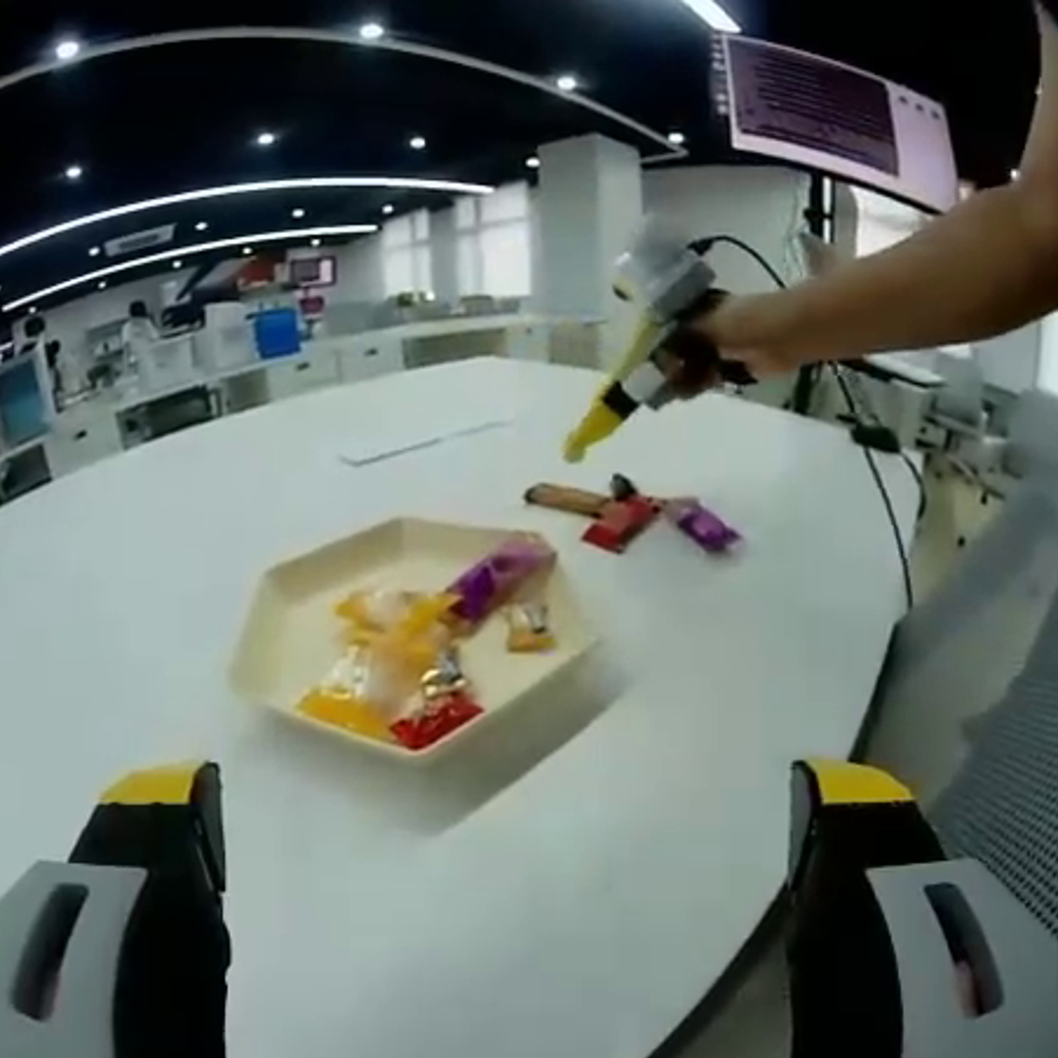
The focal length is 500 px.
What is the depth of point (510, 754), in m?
0.228
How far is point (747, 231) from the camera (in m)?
3.536
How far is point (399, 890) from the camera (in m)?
0.165
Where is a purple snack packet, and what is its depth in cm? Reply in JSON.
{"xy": [496, 575], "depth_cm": 31.6}
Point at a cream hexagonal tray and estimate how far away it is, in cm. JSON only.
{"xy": [292, 646], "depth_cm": 29.0}
